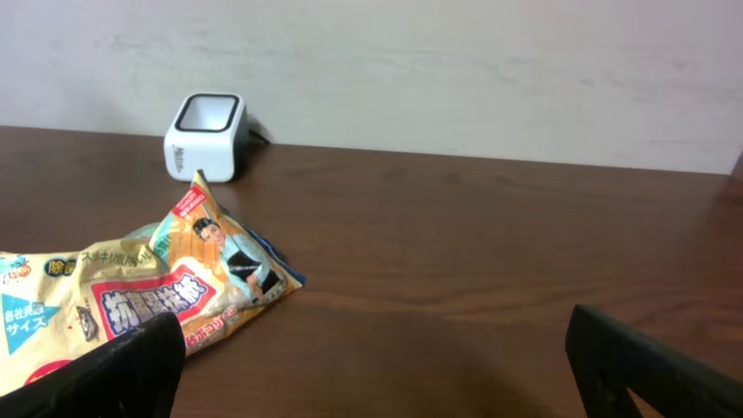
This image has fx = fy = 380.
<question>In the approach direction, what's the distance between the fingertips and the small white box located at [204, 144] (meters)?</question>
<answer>0.379 m.</answer>
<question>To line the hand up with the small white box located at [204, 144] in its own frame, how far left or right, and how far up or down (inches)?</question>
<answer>Left by 8.0 in / down by 2.0 in.</answer>
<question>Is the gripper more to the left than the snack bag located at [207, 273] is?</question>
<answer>No.</answer>
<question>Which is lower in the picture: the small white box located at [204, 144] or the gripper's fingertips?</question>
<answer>The gripper's fingertips.</answer>
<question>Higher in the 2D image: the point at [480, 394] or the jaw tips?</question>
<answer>The jaw tips.</answer>
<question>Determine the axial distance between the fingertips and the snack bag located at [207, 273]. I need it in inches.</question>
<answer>6.4 in.</answer>
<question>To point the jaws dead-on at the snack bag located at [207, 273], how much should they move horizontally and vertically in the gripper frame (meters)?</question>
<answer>Left by 0.121 m / down by 0.090 m.</answer>
